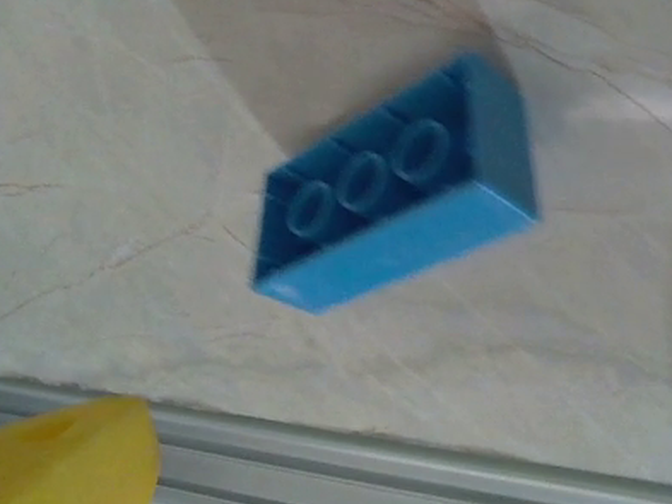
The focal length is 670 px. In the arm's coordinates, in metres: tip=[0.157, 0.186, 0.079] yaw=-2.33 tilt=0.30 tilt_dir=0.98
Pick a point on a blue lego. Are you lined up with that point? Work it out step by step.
Blue lego: at (400, 190)
Spot straight below the gripper: (535, 182)
Offset right in the image ≈ -0.022 m
Offset up in the image ≈ 0.009 m
Image right, in the arm's axes = (cos(yaw), sin(yaw)) = (cos(-2.33), sin(-2.33)) = (-0.688, -0.725)
Image up, in the arm's axes = (-sin(yaw), cos(yaw)) = (0.725, -0.688)
Move = offset right × image right + offset up × image up = -0.022 × (-0.688, -0.725) + 0.009 × (0.725, -0.688) = (0.022, 0.010) m
New position = tip + move = (0.157, 0.186) + (0.022, 0.010) = (0.179, 0.196) m
Distance to move = √(0.022² + 0.010²) = 0.024 m
Lined up (within 0.02 m)? 0.024 ≥ 0.02, so no
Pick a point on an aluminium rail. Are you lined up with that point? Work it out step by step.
Aluminium rail: at (409, 498)
Spot straight below the gripper: (535, 182)
Offset right in the image ≈ -0.037 m
Offset up in the image ≈ -0.134 m
Image right, in the arm's axes = (cos(yaw), sin(yaw)) = (cos(-2.33), sin(-2.33)) = (-0.688, -0.725)
Image up, in the arm's axes = (-sin(yaw), cos(yaw)) = (0.725, -0.688)
Move = offset right × image right + offset up × image up = -0.037 × (-0.688, -0.725) + (-0.134) × (0.725, -0.688) = (-0.072, 0.119) m
New position = tip + move = (0.157, 0.186) + (-0.072, 0.119) = (0.085, 0.305) m
Distance to move = √((-0.072)² + 0.119²) = 0.139 m
Lined up (within 0.02 m)? 0.139 ≥ 0.02, so no
